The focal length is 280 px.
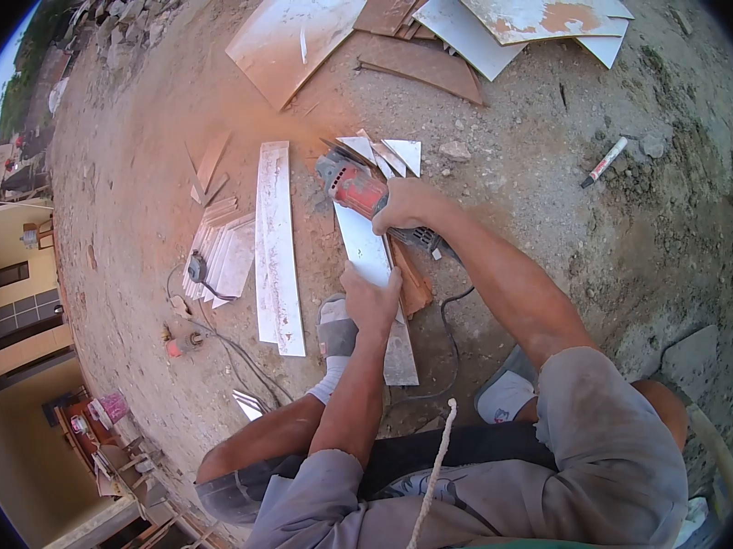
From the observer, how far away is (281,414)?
41.1cm

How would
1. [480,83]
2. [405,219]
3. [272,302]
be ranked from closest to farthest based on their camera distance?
[405,219] < [480,83] < [272,302]

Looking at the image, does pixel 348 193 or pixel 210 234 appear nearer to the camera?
pixel 348 193

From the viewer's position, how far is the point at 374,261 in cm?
49.9

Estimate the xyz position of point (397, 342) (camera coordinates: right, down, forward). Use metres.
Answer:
(0.060, 0.131, 0.530)

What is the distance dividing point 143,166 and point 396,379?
1273 mm

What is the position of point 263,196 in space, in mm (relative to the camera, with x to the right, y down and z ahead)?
(-236, -179, 602)

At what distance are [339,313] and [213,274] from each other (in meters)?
0.376

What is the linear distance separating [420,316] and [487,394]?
8.44 inches

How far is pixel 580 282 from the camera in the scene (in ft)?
1.370

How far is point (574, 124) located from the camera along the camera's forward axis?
0.355m

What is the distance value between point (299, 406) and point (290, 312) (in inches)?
10.04

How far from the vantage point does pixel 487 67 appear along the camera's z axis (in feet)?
1.191

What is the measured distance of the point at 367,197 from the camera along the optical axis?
407mm

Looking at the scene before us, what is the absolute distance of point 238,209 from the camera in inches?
26.86

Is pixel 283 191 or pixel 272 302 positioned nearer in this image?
pixel 283 191

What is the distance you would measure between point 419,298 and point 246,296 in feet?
1.577

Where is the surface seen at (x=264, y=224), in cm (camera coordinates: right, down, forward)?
(-23.5, -11.7, 61.4)

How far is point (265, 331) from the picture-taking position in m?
0.677

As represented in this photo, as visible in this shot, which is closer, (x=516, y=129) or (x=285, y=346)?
(x=516, y=129)

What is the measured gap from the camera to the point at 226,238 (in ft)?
2.075

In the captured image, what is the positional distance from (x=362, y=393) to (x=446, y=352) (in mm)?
252

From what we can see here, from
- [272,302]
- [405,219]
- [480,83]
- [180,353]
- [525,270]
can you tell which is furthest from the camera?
[180,353]
